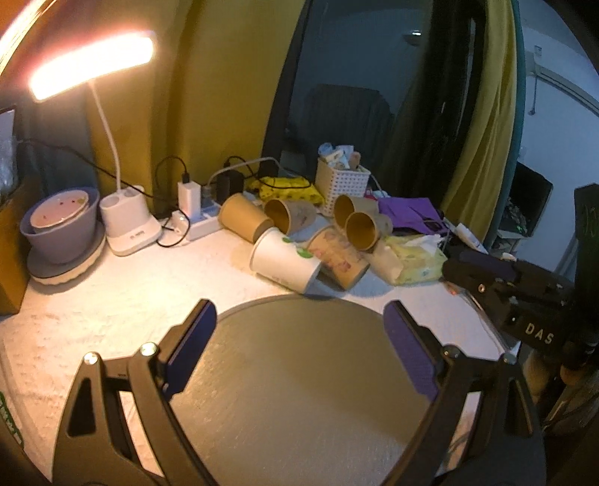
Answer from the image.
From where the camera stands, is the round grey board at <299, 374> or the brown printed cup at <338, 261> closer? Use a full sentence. From the camera's viewpoint, the closer of the round grey board at <299, 374> and the brown printed cup at <338, 261> is the round grey board.
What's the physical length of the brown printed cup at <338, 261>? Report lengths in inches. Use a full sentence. Taking its longest dimension, the brown printed cup at <338, 261> measures about 3.4 in.
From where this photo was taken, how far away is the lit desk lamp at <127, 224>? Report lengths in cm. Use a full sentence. Along the camera's viewing axis, the lit desk lamp at <127, 224> is 31.3 cm out.
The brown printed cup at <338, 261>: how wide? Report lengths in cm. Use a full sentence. A gripper closing on the brown printed cup at <338, 261> needs an opening of about 5.1 cm.
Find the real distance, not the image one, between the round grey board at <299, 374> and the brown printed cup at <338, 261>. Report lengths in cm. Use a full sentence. The distance of the round grey board at <299, 374> from the brown printed cup at <338, 261> is about 15.8 cm.
